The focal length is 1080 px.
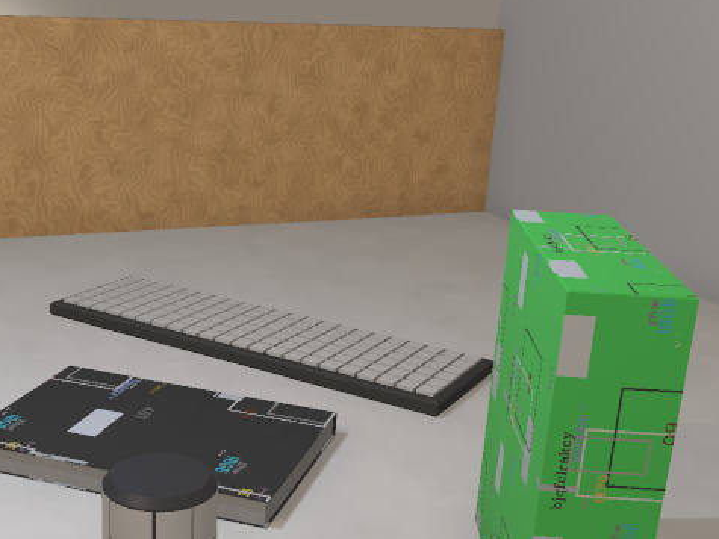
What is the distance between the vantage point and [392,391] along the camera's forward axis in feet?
3.030

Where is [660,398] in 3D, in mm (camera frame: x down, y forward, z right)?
(63, 530, 146)

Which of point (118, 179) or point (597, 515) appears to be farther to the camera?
point (118, 179)

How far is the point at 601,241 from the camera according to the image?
0.615 meters

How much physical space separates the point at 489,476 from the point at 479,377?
11.57 inches

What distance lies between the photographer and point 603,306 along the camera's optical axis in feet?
1.695

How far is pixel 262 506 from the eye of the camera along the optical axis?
70.5 centimetres

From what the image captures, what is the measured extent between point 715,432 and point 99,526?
1.724 feet

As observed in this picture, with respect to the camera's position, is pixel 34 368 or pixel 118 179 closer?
pixel 34 368

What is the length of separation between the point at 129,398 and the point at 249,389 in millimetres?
125

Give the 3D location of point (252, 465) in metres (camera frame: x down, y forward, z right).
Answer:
(0.138, 0.750, -0.076)

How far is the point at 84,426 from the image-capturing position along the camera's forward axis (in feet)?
2.600

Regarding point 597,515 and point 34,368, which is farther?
point 34,368

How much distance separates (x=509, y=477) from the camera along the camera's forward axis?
2.056 ft

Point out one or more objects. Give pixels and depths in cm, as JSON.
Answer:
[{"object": "box", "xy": [578, 441], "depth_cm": 53.6}, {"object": "keyboard", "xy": [282, 342], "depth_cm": 101.1}, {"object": "book", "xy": [147, 418], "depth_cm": 81.4}]

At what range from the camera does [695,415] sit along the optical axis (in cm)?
95.5

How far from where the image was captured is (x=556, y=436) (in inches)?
21.05

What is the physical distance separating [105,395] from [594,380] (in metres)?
0.456
